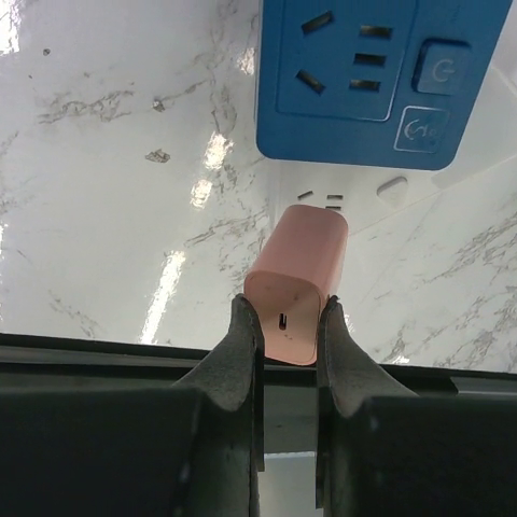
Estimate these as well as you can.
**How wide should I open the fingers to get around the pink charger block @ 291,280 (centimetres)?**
Looks like 2.7 centimetres.

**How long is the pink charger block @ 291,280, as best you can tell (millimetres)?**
Around 57 millimetres long.

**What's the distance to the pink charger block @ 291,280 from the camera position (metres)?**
0.131 metres from the camera.

